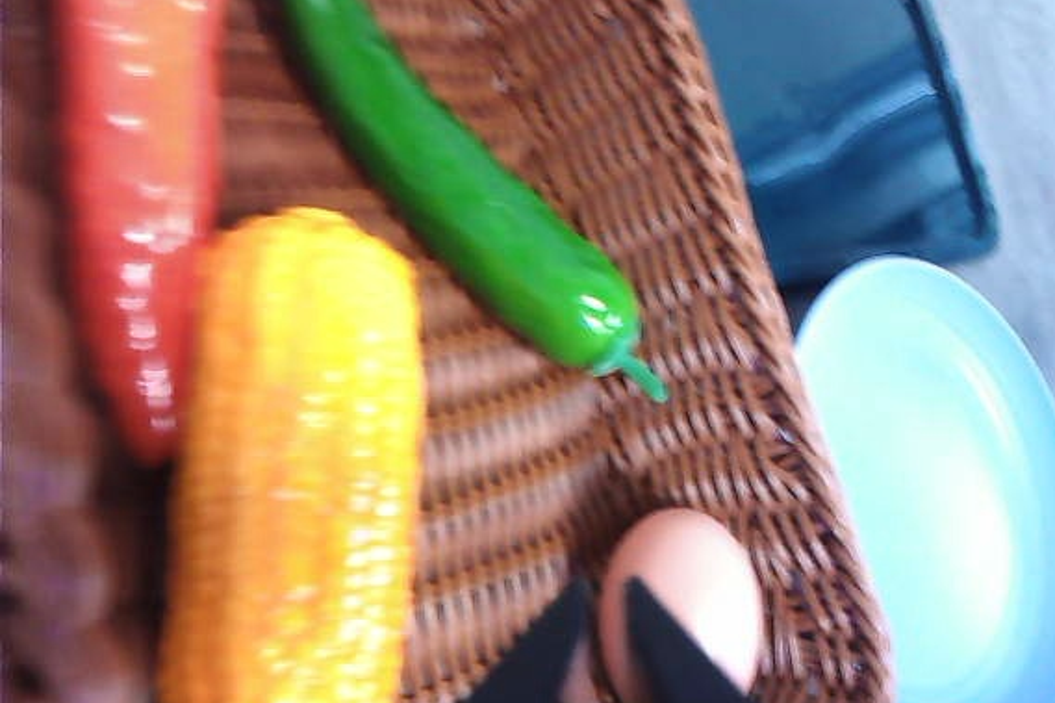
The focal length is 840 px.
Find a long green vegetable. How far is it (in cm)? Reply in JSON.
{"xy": [484, 221], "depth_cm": 22.2}
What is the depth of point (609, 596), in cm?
11.8
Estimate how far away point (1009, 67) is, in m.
0.53
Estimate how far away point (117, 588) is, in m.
0.15
